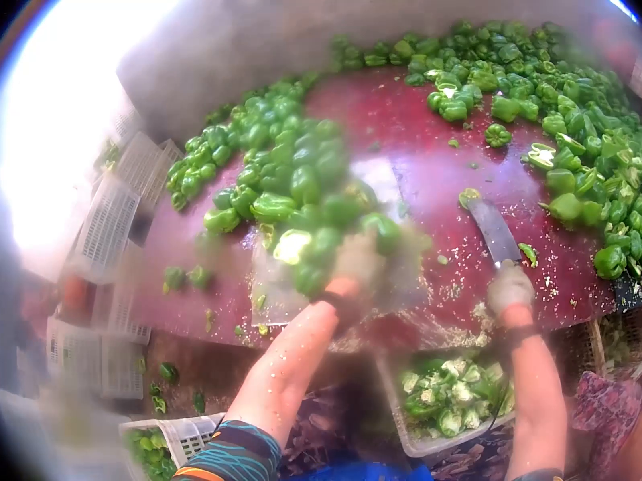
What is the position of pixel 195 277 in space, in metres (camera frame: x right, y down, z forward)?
(-0.353, 0.096, 0.624)

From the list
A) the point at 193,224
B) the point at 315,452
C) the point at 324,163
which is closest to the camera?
the point at 315,452

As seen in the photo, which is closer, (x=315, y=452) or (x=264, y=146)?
(x=315, y=452)

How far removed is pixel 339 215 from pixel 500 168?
0.458 metres

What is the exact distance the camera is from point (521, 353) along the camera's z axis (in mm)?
231

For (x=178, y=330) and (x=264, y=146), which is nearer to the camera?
(x=178, y=330)

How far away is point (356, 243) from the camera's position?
1.432 ft

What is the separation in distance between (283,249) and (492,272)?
46.7 cm

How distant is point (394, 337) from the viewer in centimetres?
45.1

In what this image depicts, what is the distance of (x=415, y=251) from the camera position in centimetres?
49.9

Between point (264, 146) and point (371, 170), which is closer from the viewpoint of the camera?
point (371, 170)

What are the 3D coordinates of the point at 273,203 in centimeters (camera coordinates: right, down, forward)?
(-12.0, -9.4, 61.5)

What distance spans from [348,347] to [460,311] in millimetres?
242

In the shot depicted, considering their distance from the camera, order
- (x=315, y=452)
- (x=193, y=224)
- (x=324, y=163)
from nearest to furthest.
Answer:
(x=315, y=452) < (x=324, y=163) < (x=193, y=224)

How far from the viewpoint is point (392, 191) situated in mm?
579

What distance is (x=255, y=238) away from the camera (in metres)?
0.661

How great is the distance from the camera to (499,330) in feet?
1.221

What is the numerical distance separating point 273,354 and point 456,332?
0.349 m

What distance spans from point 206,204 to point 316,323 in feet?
2.181

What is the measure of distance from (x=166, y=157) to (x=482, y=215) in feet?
5.078

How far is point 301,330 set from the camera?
31.2cm

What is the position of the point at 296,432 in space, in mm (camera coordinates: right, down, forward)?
(-44, 284, 287)

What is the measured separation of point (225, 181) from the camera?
2.678ft
